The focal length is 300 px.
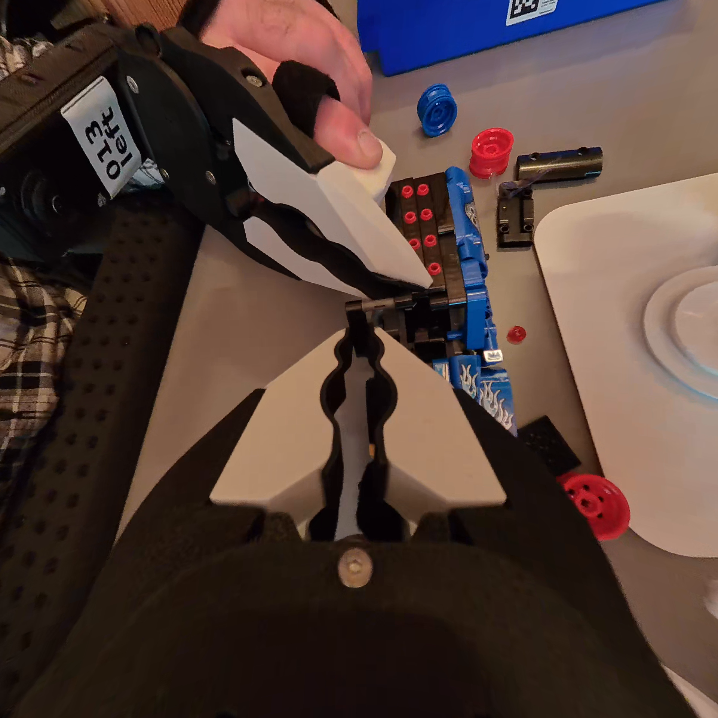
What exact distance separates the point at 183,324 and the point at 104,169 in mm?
165

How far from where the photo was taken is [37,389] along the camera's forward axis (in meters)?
0.251

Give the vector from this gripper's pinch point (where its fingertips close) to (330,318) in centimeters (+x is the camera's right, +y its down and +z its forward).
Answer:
(-2.4, -1.9, 9.8)

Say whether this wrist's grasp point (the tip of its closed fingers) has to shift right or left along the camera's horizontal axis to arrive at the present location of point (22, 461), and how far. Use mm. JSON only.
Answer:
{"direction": "left", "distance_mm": 276}

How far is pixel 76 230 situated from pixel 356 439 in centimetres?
18.7

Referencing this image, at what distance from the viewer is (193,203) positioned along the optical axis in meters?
0.172

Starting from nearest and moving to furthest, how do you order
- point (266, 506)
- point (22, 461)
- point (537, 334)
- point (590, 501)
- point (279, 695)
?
1. point (279, 695)
2. point (266, 506)
3. point (590, 501)
4. point (537, 334)
5. point (22, 461)

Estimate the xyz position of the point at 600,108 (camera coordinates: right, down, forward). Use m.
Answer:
(0.199, -0.207, 0.249)

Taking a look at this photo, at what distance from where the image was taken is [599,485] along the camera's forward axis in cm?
16.3

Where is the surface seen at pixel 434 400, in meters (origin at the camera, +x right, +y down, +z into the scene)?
(0.023, 0.012, 0.090)

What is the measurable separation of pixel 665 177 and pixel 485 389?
0.230 meters

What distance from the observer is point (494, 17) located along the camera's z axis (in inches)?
10.78

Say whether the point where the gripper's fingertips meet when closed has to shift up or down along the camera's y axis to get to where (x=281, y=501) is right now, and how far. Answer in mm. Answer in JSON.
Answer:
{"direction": "down", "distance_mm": 45}

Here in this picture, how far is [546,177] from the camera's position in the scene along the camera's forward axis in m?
0.234

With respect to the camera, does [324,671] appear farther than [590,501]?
No

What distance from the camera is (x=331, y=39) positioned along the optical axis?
0.129m

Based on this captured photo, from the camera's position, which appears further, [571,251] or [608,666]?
[571,251]

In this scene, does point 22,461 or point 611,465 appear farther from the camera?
point 22,461

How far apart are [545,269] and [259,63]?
0.206 m

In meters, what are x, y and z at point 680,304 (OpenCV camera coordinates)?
(0.193, -0.033, 0.182)

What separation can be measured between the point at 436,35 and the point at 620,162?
0.209 m

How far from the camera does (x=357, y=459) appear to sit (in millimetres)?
211

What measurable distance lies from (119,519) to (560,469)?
32.1 cm

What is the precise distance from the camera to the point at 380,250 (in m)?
0.131

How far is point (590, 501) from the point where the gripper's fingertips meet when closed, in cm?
15.7

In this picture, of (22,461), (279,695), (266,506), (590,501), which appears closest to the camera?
(279,695)

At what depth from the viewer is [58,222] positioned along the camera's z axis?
0.124 metres
